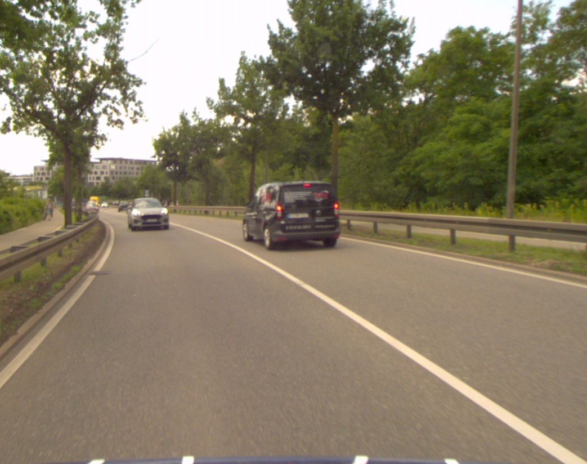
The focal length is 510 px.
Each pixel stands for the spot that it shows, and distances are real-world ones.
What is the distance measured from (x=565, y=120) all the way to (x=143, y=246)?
21.5 meters

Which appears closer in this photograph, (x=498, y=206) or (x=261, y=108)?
(x=498, y=206)

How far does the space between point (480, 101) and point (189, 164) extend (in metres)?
29.1

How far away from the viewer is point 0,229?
18.6m

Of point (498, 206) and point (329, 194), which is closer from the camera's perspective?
point (329, 194)

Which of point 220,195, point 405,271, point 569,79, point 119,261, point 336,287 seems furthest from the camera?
point 220,195

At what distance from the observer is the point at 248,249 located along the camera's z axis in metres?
15.1

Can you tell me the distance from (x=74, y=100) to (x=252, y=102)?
565 inches

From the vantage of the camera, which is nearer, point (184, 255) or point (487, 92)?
point (184, 255)

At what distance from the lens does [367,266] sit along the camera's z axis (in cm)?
1148

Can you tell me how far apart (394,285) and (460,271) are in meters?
1.95

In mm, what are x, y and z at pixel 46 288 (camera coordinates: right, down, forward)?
(-4226, 976, 8127)

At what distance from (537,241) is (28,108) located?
50.8ft

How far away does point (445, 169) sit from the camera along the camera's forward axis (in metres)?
29.1

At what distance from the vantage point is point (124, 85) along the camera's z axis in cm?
1854

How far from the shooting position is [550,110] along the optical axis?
1069 inches

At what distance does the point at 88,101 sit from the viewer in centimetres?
1742

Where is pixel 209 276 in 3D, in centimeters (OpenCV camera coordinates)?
(-181, 91, 1041)

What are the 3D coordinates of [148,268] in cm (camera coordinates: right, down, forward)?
(-338, 84, 1136)

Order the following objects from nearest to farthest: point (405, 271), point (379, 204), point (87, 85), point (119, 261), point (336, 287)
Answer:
point (336, 287) → point (405, 271) → point (119, 261) → point (87, 85) → point (379, 204)

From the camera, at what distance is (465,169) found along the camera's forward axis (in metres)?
27.1

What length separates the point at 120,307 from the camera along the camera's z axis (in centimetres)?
750

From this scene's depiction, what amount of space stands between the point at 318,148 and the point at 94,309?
51744mm
